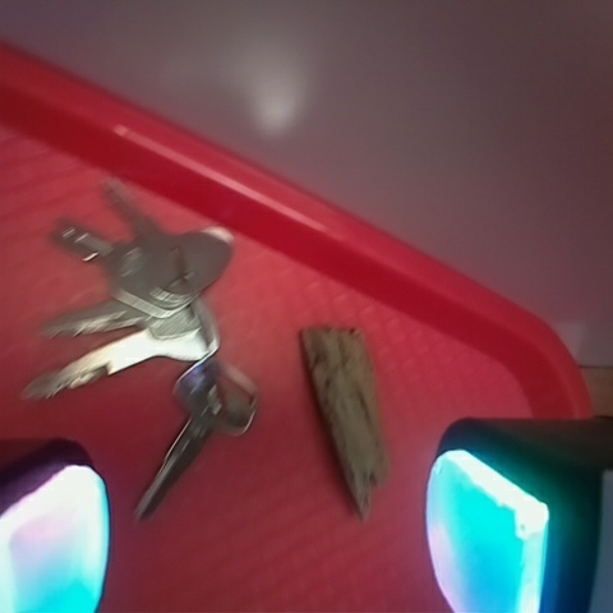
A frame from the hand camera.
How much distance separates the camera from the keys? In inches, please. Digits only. 5.8
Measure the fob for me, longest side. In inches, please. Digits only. 2.5
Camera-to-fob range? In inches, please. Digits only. 5.8
